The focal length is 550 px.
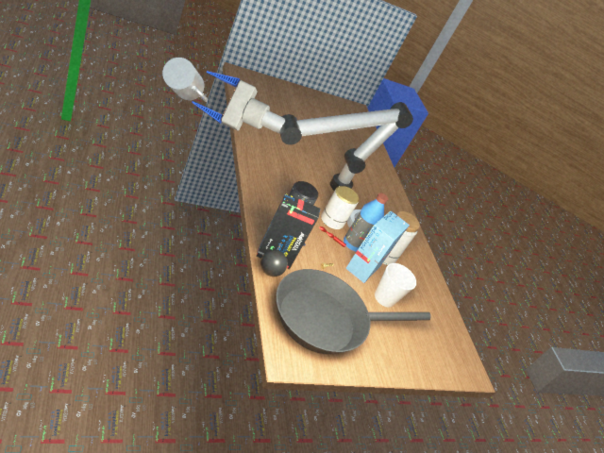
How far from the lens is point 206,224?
8.080 ft

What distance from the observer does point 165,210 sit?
2423 mm

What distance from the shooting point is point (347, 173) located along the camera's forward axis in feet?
5.542

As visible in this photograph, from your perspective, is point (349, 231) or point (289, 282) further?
point (349, 231)

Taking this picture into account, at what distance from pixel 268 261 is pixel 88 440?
0.821 meters

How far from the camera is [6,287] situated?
187.1 centimetres

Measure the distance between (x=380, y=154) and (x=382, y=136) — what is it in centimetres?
42.4

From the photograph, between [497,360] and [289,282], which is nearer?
[289,282]

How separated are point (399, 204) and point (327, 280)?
571 mm

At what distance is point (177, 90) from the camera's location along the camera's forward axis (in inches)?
53.65

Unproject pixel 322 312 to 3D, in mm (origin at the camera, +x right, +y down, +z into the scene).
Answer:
(49, 209, 1317)

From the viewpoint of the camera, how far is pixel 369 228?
1491 millimetres

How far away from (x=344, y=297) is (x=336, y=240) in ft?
0.734

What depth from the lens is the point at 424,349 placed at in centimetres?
136.7

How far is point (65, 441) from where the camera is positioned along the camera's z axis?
1.594m

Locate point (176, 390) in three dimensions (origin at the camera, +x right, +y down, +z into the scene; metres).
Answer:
(-0.413, 0.542, 1.834)

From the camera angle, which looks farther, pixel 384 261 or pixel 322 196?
pixel 322 196
